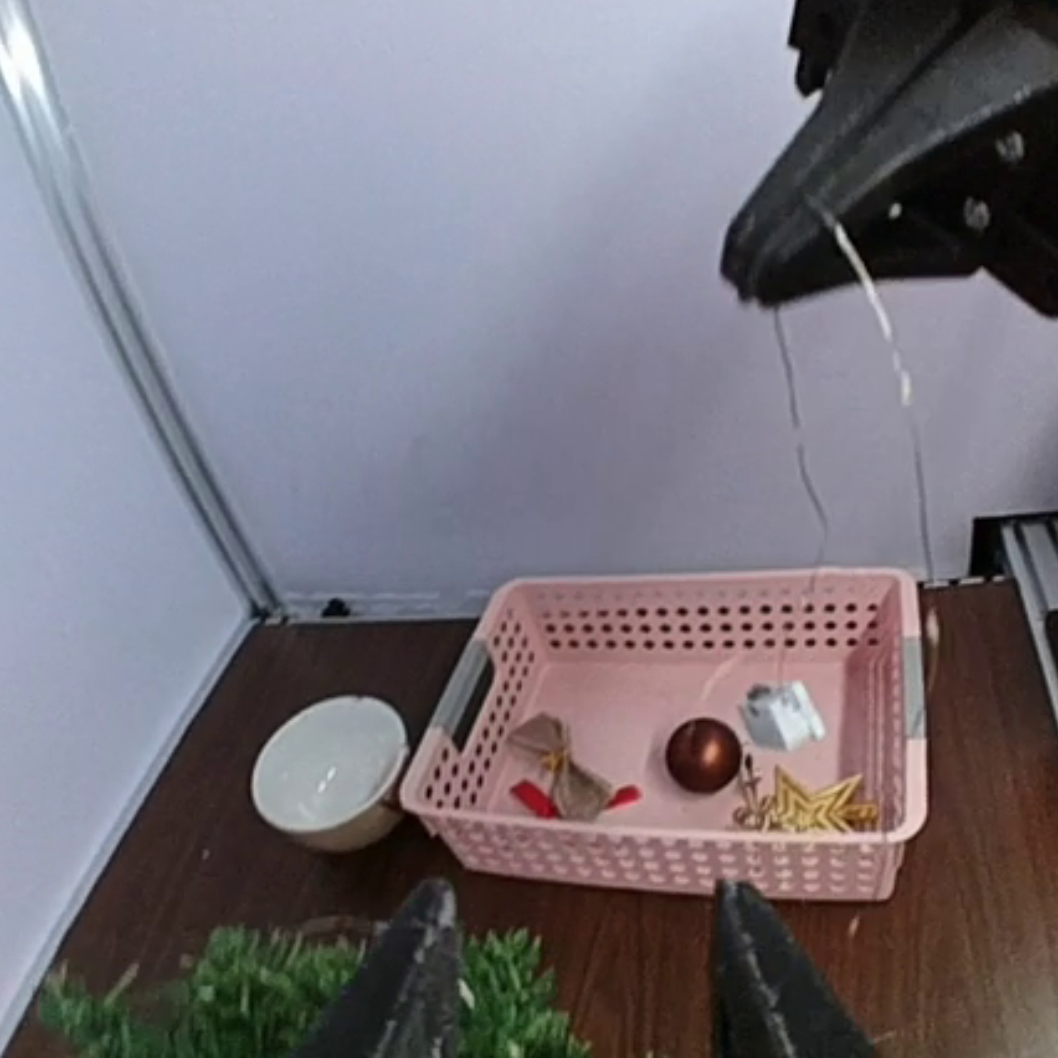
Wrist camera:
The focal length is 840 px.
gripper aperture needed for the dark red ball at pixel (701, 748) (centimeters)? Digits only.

4.6

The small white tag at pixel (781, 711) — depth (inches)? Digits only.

21.6

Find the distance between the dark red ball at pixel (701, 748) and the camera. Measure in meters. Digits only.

0.490

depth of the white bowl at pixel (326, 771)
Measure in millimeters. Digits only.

565

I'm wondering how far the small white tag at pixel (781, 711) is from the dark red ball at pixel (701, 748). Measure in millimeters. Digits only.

86

